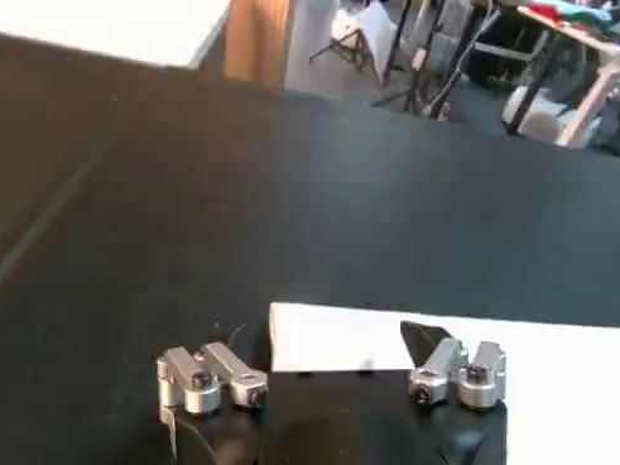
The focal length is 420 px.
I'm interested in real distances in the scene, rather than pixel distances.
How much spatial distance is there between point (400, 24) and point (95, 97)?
3159 mm

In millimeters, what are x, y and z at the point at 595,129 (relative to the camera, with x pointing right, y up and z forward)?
(1925, 693, 2795)

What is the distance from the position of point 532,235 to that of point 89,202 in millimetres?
405

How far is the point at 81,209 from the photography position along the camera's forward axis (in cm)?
31.5

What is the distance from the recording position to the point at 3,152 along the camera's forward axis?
1.143 ft

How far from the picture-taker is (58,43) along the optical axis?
1.768 feet

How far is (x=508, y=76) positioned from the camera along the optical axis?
3.820 metres

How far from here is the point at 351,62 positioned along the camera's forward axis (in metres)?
3.492

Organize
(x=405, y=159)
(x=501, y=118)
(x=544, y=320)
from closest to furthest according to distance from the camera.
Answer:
1. (x=544, y=320)
2. (x=405, y=159)
3. (x=501, y=118)

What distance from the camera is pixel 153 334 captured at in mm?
246

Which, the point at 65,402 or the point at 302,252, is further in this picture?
the point at 302,252

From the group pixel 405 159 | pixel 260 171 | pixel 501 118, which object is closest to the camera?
pixel 260 171

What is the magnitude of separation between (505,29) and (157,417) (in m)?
4.266

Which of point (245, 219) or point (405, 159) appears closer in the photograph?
point (245, 219)

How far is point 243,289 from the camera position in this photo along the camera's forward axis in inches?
11.29

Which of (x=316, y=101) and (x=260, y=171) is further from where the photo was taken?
(x=316, y=101)

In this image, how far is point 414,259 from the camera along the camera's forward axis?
348 mm

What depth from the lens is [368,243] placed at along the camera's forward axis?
1.159 feet

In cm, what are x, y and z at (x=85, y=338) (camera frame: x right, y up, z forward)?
(-12.8, -6.0, 23.6)

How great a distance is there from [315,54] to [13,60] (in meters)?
3.190

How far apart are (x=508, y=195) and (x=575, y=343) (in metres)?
0.215

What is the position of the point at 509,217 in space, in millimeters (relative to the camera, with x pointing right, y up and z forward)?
(207, 15, 431)

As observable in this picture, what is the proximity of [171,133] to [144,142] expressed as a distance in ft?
0.105
